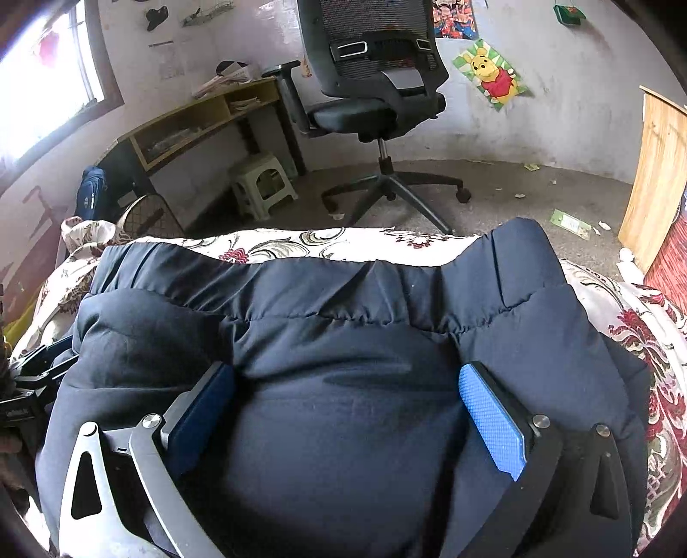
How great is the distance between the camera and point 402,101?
585 millimetres

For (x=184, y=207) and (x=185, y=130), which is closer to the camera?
(x=185, y=130)

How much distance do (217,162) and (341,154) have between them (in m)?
0.821

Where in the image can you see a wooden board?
[657, 172]

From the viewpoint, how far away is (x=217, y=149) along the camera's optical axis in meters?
1.344

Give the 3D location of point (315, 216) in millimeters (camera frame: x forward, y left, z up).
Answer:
(1276, 159, 367)

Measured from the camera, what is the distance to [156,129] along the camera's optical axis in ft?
2.051

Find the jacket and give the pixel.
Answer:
(323, 289)

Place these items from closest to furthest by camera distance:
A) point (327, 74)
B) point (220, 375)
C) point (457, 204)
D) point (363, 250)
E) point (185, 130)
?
point (220, 375) → point (363, 250) → point (327, 74) → point (185, 130) → point (457, 204)

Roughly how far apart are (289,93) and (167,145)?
48.7cm

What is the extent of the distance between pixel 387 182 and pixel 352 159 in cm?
78.3

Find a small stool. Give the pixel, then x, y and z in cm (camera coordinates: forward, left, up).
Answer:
(262, 185), at (130.6, 46.2, 56.9)

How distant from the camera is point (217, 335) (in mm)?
126

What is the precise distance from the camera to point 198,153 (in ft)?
3.922

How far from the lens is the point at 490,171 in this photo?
1.271m

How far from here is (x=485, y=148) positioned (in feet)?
4.358

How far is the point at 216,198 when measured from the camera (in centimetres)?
137.1

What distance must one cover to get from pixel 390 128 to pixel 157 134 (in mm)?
820

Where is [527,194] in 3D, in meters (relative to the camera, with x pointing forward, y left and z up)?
(1.058, -0.932, 0.489)

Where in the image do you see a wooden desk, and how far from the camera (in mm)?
(193,125), 789 mm

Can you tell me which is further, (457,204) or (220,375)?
(457,204)
